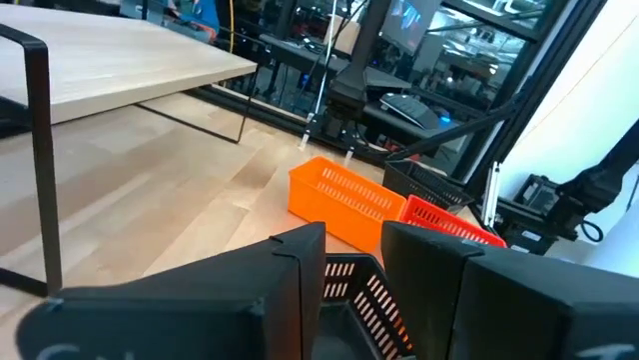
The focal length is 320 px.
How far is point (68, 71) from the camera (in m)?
0.230
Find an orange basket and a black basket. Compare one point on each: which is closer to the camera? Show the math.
Orange basket: pixel (342, 209), depth ≈ 41.9 cm
Black basket: pixel (435, 188), depth ≈ 65.2 cm
Compare the depths: 41.9 < 65.2
Closer: orange basket
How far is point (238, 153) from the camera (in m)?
0.568
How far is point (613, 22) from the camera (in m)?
1.356
